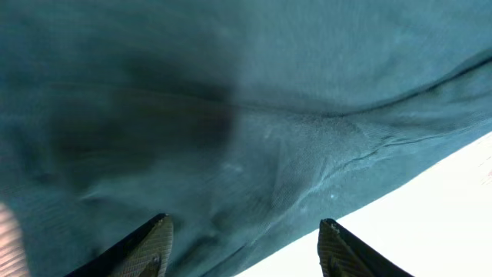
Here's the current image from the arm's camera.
What's the range from the camera to the fabric at (240, 115)? Answer in a sentence.
=> That's 0.13 m.
